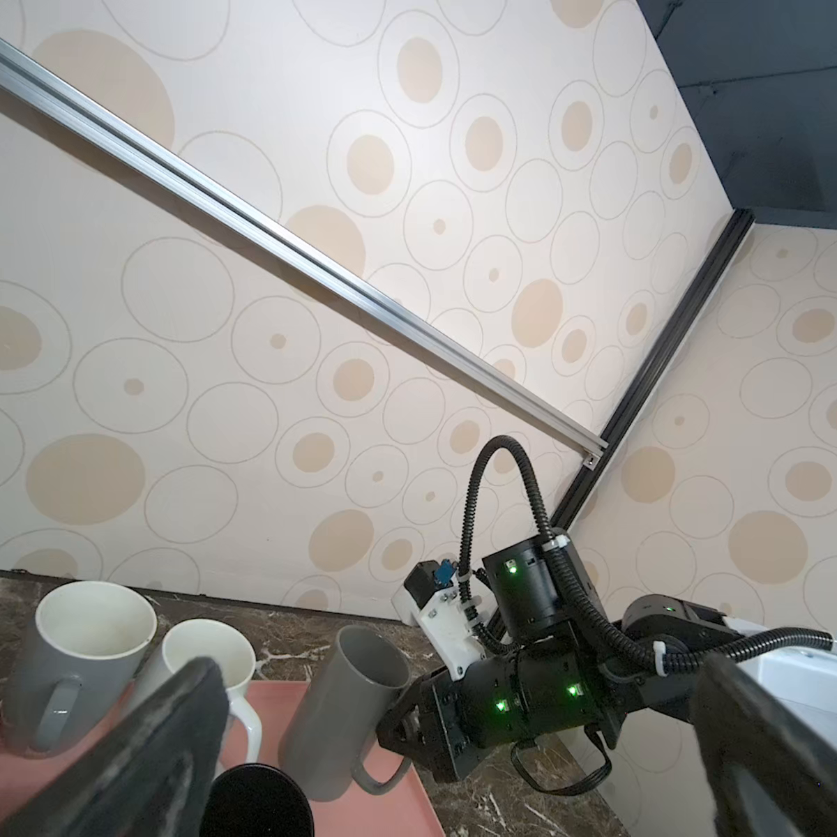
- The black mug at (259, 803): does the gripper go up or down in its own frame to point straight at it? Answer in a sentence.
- In the tool frame, the vertical direction toward the black mug at (259, 803) is down.
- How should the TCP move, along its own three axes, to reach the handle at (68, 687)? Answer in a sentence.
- In the gripper's frame, the offset from the fingertips to the handle at (68, 687) is 26.2 cm left, 20.9 cm down and 15.0 cm forward.
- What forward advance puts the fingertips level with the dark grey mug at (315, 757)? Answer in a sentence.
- The dark grey mug at (315, 757) is 18.0 cm ahead.
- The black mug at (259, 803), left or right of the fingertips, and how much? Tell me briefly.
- 14.0 cm left or so.
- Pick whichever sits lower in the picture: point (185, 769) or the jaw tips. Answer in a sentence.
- Point (185, 769) is lower in the picture.
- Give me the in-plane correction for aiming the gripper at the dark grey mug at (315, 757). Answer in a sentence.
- You'd go 11.9 cm left and 33.9 cm down.
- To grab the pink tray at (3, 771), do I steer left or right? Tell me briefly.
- My answer: left.
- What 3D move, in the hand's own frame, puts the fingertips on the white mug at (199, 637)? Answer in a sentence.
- Measured from the fingertips in the end effector's frame, the white mug at (199, 637) lies 23.3 cm left, 27.5 cm down and 24.3 cm forward.
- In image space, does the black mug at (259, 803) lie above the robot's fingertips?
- No.
